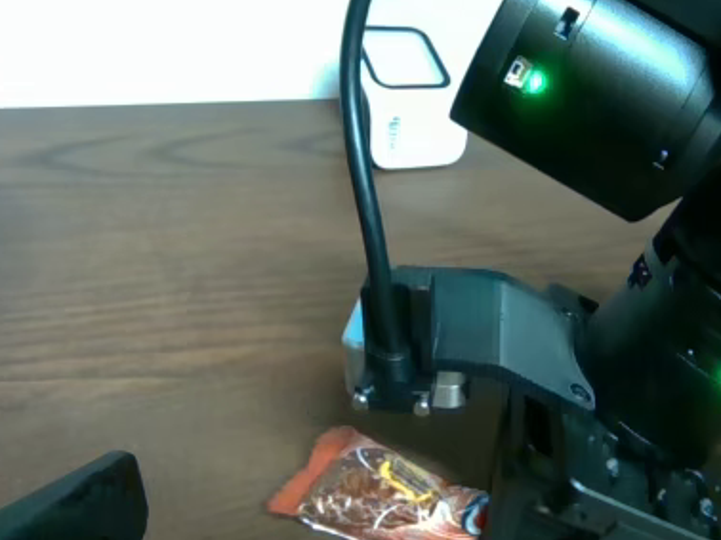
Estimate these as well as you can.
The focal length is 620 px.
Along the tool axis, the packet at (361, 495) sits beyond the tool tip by 126 mm.
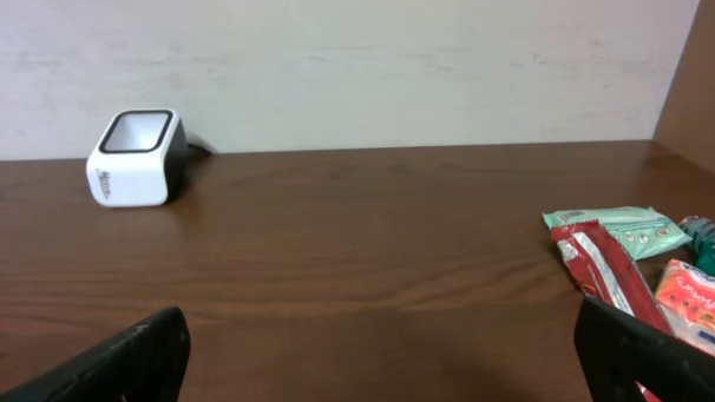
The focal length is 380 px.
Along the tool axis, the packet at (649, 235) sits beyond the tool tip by 254 mm.
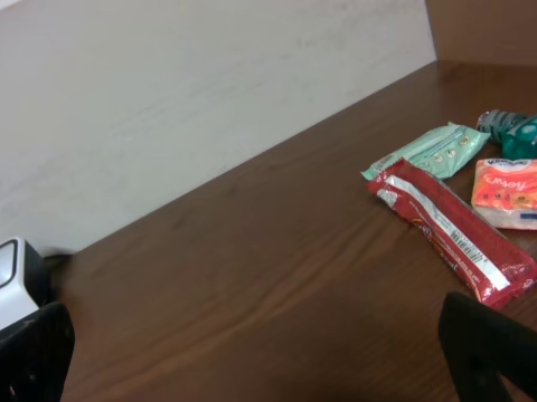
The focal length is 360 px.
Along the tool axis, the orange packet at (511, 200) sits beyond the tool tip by 181 mm.
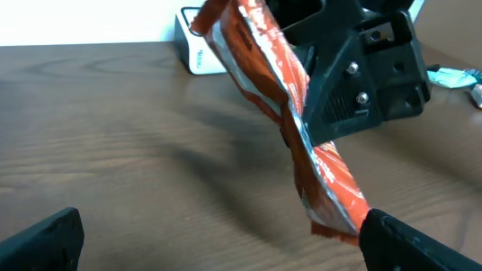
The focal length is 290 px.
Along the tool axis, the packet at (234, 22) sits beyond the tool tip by 86 mm.
